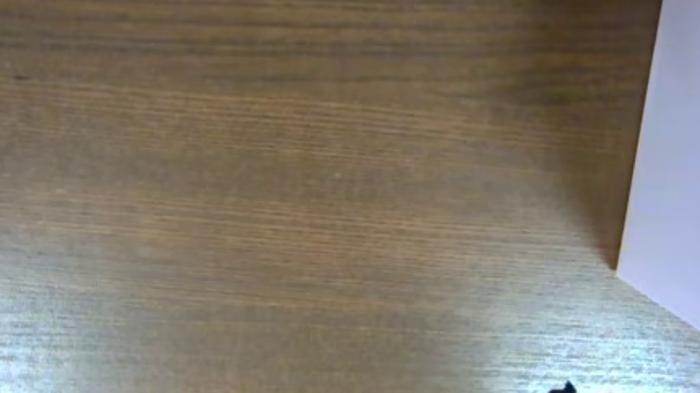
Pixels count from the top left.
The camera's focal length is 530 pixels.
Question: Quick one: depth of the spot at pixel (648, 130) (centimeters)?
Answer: About 23.2 cm.

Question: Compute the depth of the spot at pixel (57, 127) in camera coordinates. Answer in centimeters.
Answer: About 21.9 cm.

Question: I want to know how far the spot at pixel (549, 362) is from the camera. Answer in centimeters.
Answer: About 26.1 cm.

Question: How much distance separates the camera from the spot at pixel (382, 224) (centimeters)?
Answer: About 23.9 cm.

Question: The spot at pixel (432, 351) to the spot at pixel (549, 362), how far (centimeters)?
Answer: About 5.9 cm.

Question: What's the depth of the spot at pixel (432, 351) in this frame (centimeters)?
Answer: About 25.5 cm.

